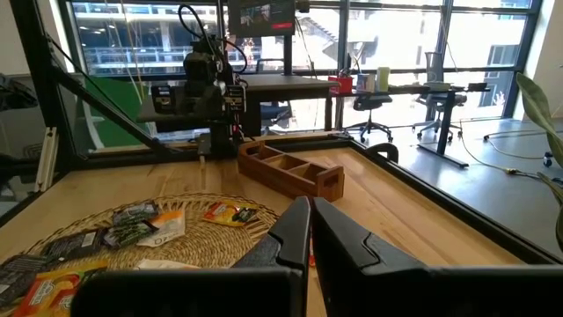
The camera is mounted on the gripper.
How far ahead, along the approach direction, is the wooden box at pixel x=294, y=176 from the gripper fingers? 37.7 cm forward.
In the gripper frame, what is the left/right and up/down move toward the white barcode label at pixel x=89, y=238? To line the gripper up with the white barcode label at pixel x=89, y=238 in its own frame, it should move 29.2 cm left and 19.2 cm down.
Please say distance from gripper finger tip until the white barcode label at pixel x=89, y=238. The white barcode label at pixel x=89, y=238 is 42.7 cm away.
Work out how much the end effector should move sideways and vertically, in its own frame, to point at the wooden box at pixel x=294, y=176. The in-plane displacement from the gripper axis to the wooden box at pixel x=294, y=176 amounts to 0.5 cm right and 15.3 cm down.
